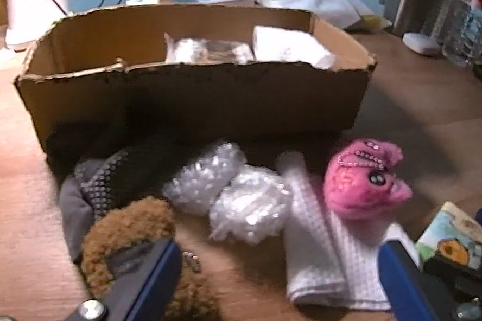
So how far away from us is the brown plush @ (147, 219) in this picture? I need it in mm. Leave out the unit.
154

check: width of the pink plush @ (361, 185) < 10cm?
Yep.

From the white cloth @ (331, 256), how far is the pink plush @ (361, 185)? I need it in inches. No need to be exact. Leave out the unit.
2

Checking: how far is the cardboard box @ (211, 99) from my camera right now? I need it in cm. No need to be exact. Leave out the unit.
21

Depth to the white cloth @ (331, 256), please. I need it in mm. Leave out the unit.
180

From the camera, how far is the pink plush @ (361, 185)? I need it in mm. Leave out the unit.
193

